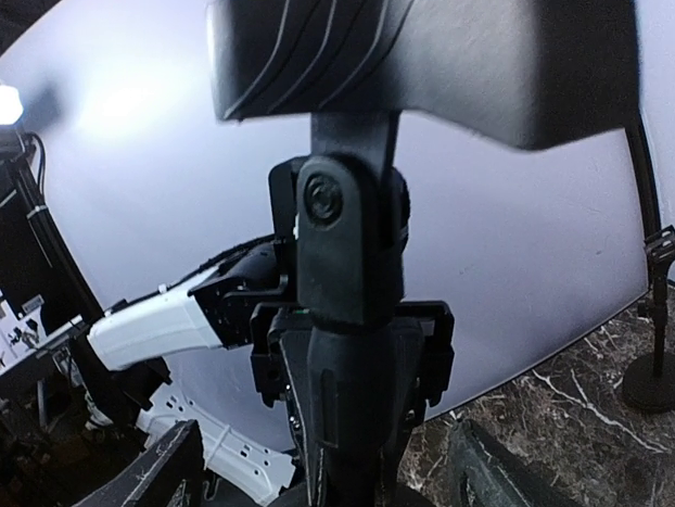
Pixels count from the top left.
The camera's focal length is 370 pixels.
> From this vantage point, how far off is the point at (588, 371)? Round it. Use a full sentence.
The point at (588, 371) has a depth from the camera of 49 centimetres.
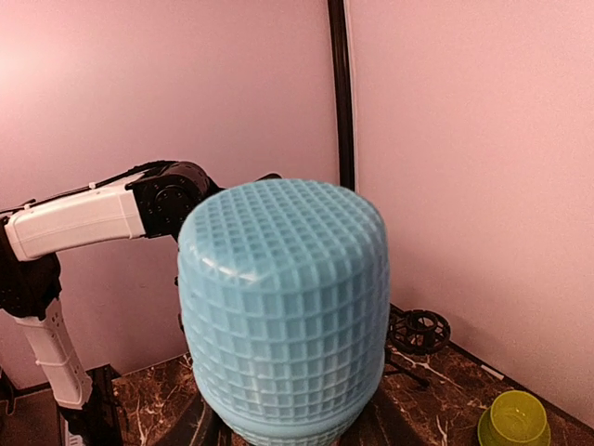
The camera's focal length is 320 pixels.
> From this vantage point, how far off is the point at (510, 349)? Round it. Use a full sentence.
The point at (510, 349) has a depth from the camera of 52 centimetres.
